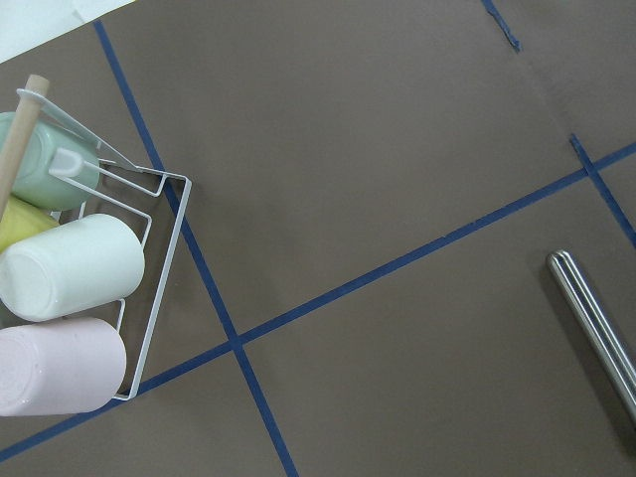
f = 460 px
Q: What is the Euclidean distance between the point at (237,36) and the cup rack at (162,286)? Tell me briefly.
A: Close to 28.6 cm.
Q: Please report the distance between the lens and the point at (368,296). Tell me briefly.
A: Close to 46.0 cm.
Q: Is the cup rack at (162,286) out past 20 cm from the camera?
A: Yes
Q: Can you tell how far the point at (453,76) is from the camera? Tell me briefly.
A: I'd say 49.5 cm.
Q: Estimate the camera's range to the point at (524,162). Tell me briefly.
A: I'd say 47.6 cm.
Q: Is the point at (24,27) or is the point at (380,300) the farther one from the camera? Tell me briefly.
A: the point at (24,27)
Q: How much is the distance from the point at (524,162) to the point at (380,300)? Tell me briefly.
A: Looks like 20.6 cm.
Q: What's the spatial distance between the point at (24,27) and the point at (453,76)? Tell me briefly.
A: Roughly 56.4 cm.
